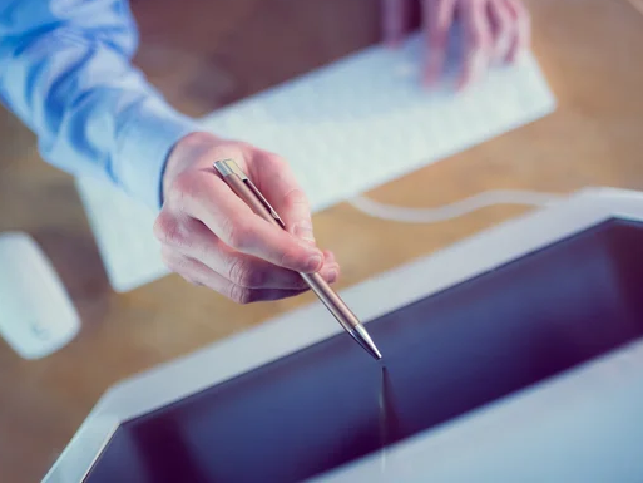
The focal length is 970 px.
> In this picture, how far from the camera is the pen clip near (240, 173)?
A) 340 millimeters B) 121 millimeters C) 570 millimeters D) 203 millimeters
C)
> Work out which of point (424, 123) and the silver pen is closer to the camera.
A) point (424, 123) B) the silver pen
B)
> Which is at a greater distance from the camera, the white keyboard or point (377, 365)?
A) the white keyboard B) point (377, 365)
A)
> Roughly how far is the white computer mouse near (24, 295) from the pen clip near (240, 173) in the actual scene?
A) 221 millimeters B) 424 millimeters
A)
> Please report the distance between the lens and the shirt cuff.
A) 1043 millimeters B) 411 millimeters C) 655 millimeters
C)
